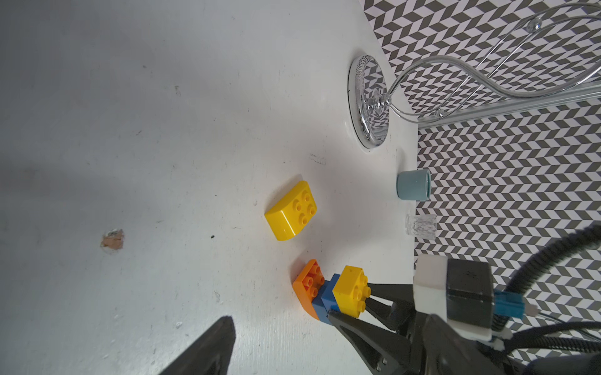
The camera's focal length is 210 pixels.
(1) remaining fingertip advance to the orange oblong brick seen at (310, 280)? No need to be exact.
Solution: Something like 11 cm.
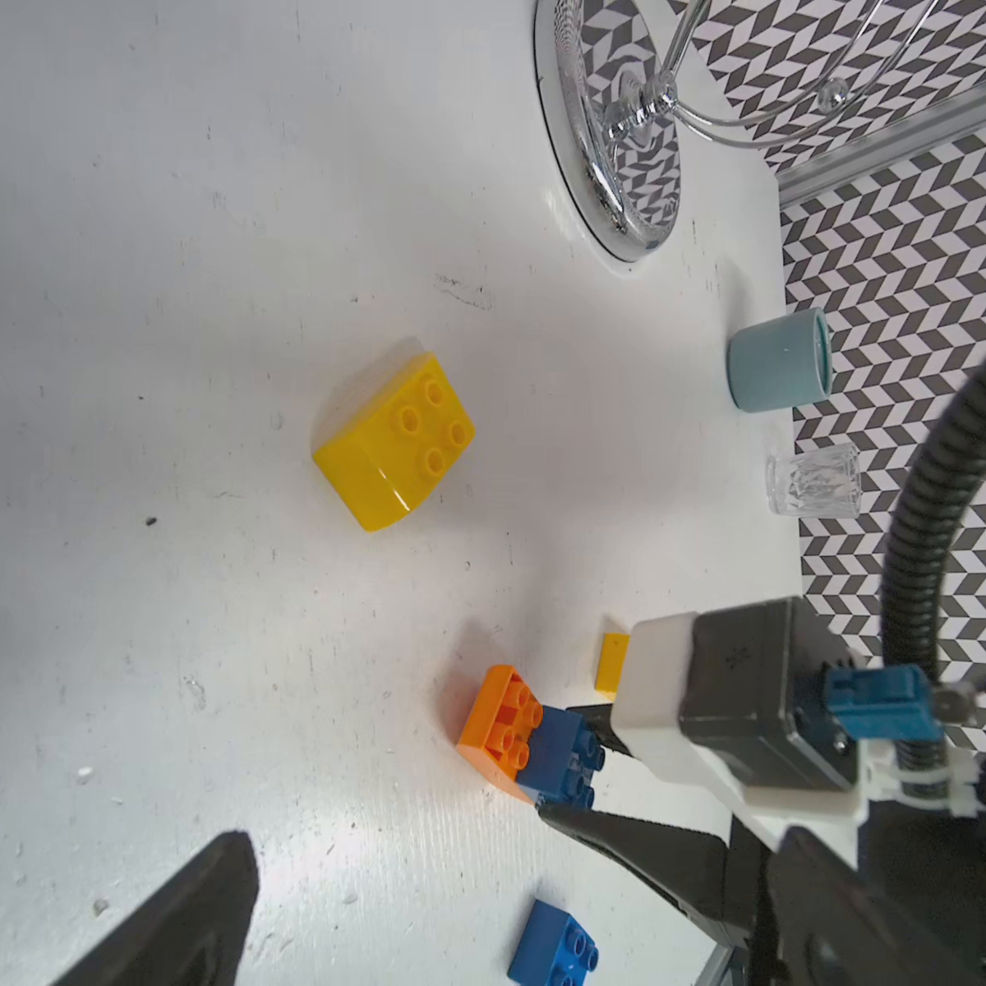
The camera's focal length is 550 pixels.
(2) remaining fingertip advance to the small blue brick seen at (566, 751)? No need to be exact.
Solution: Something like 10 cm.
